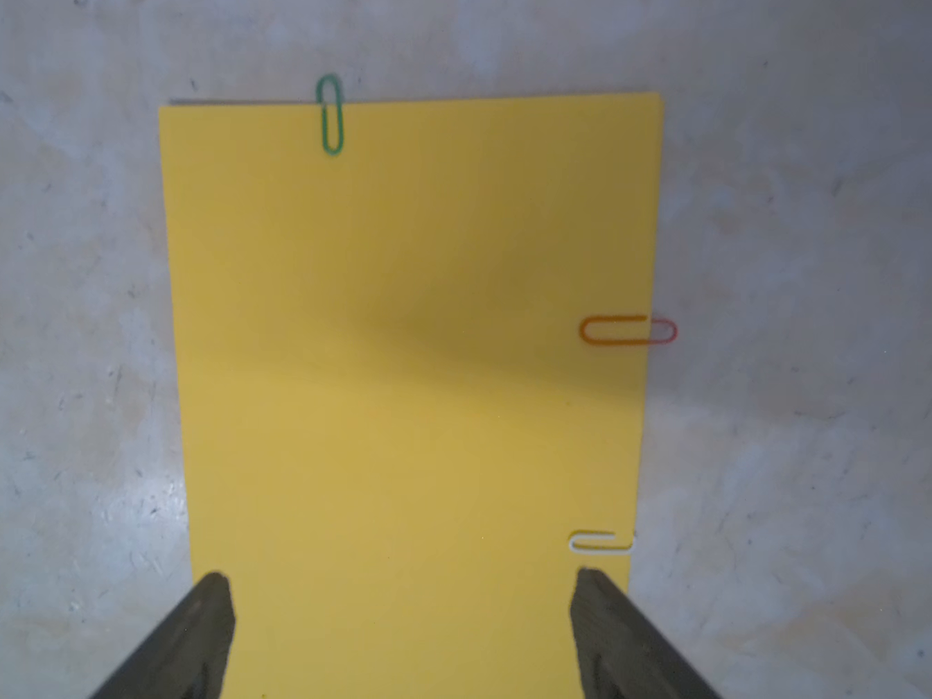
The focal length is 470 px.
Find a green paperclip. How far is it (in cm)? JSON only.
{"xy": [328, 77], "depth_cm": 13.7}
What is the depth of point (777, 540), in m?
0.147
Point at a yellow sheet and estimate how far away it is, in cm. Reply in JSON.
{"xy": [411, 426], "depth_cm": 14.9}
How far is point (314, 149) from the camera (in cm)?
13.9
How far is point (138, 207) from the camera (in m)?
0.145
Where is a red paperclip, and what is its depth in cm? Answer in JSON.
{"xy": [596, 320], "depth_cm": 14.1}
